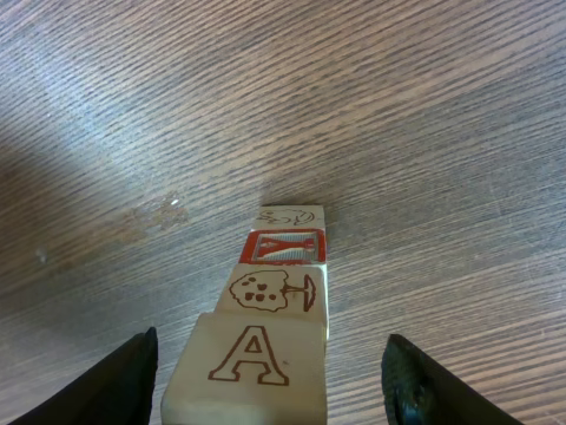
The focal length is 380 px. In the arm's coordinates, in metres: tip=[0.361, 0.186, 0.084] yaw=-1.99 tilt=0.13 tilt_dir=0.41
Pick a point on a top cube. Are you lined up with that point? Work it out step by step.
Top cube: at (280, 217)
Spot straight below the gripper: (289, 218)
Offset right in the image ~ -0.003 m
Offset up in the image ~ 0.006 m
Image right, in the arm's axes = (cos(yaw), sin(yaw)) = (cos(-1.99), sin(-1.99)) = (-0.407, -0.913)
Image up, in the arm's axes = (-sin(yaw), cos(yaw)) = (0.913, -0.407)
Move = offset right * image right + offset up * image up = -0.003 * (-0.407, -0.913) + 0.006 * (0.913, -0.407) = (0.007, 0.000) m
Target = tip + move = (0.361, 0.186) + (0.007, 0.000) = (0.368, 0.186) m
Length of the move = sqrt(0.007**2 + 0.000**2) = 0.007 m
Lined up (within 0.02 m)? 0.007 < 0.02, so yes
